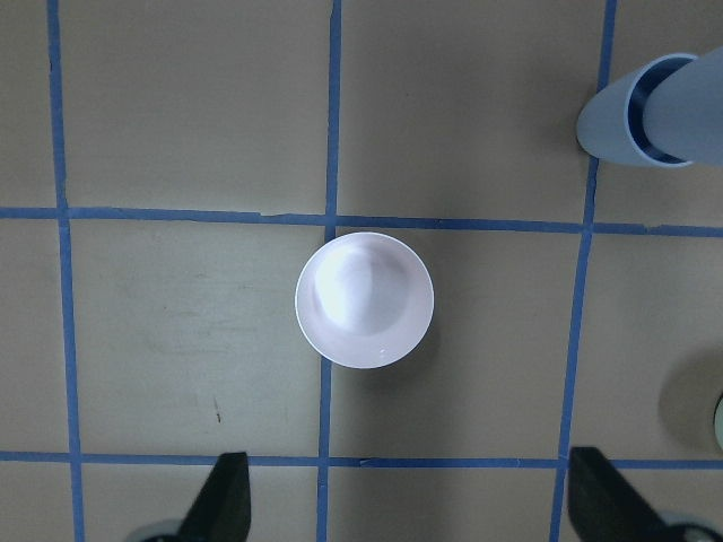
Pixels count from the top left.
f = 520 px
The scene depth at the point at 97,92 is 0.46 m.
In this image, the depth of the point at 412,134 is roughly 0.47 m.
Measured from the camera, the point at 95,282 is 0.48 m away.
The estimated depth of the point at 294,160 from the camera is 0.47 m.
The z-distance from the camera to the point at 644,416 is 0.52 m.
The scene depth at the point at 664,347 is 0.51 m.
The segment joining the point at 95,282 and the point at 664,347 has a length of 0.55 m.
